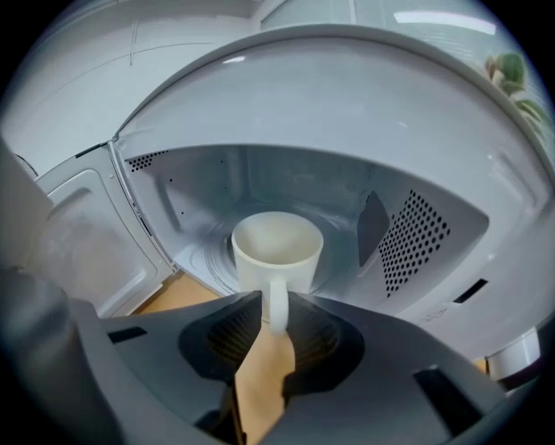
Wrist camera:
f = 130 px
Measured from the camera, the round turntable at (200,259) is 20.9 centimeters away.
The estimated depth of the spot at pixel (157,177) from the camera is 14.8 centimeters.
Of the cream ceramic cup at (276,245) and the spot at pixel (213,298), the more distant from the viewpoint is the spot at pixel (213,298).
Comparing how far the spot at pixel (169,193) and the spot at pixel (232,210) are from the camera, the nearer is the spot at pixel (169,193).
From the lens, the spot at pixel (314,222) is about 29.9 centimeters away.
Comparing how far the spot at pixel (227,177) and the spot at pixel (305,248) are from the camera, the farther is the spot at pixel (227,177).
